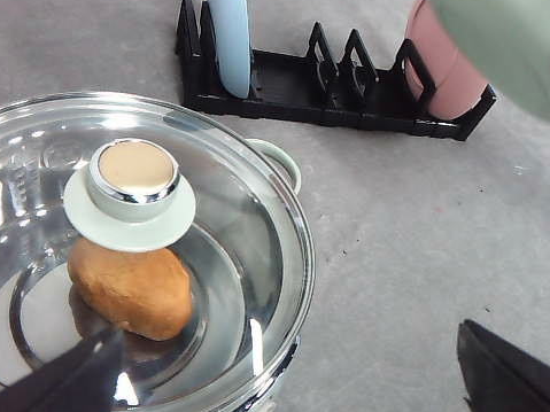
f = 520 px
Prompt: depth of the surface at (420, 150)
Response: 707 mm

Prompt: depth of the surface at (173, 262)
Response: 364 mm

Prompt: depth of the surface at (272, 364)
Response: 303 mm

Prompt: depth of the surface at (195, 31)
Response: 598 mm

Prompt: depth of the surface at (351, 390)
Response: 452 mm

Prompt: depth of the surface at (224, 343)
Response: 405 mm

